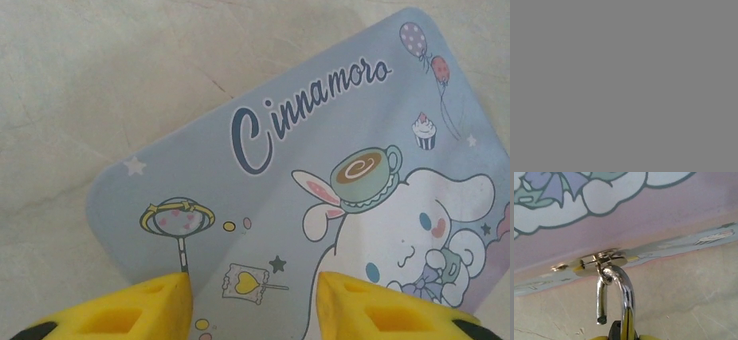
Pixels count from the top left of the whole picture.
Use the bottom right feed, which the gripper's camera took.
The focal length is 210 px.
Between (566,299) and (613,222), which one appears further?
(566,299)

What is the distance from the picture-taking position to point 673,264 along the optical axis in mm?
123

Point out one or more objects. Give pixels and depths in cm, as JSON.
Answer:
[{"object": "silver shackle", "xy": [628, 295], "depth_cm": 6.9}, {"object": "pastel cartoon tin", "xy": [665, 189], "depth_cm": 5.7}]

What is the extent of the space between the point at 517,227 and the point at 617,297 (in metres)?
0.08

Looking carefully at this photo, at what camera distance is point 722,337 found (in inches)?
4.40

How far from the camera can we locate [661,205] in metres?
0.06

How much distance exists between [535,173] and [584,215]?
0.02 metres

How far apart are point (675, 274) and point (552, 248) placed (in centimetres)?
8.0

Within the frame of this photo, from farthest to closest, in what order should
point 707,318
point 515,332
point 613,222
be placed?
point 515,332 > point 707,318 > point 613,222

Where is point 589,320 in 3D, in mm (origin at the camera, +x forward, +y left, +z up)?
(128, 23, -41)

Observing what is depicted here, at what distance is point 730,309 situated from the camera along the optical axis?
0.11 metres

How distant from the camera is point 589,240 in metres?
0.06

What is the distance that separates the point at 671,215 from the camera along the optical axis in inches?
2.24

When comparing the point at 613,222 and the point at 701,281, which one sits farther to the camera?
the point at 701,281

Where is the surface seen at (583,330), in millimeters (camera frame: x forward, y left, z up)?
(128, 27, -47)

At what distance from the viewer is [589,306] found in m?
0.13

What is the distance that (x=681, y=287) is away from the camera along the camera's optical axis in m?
0.12
